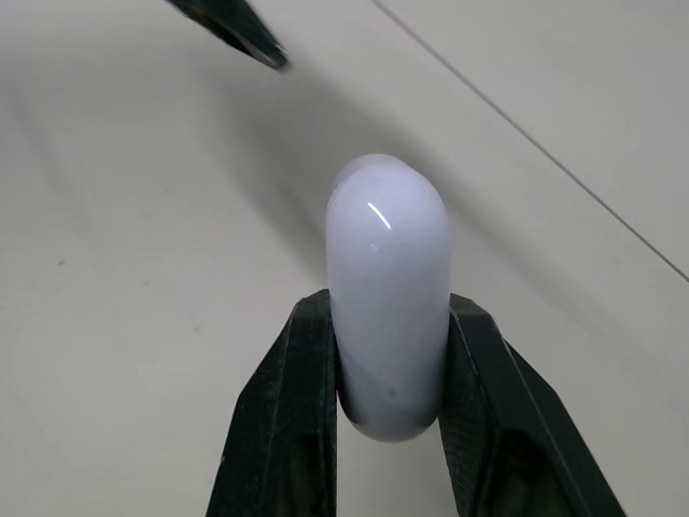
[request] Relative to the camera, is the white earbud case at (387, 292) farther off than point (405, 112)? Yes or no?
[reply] No
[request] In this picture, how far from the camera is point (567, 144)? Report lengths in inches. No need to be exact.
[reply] Approximately 10 inches
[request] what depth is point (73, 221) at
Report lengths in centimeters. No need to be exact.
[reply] Approximately 20 centimeters
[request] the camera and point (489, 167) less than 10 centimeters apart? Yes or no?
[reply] No
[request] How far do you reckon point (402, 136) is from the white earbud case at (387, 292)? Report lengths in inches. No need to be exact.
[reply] Approximately 8 inches
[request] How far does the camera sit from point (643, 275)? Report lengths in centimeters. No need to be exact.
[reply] Approximately 21 centimeters
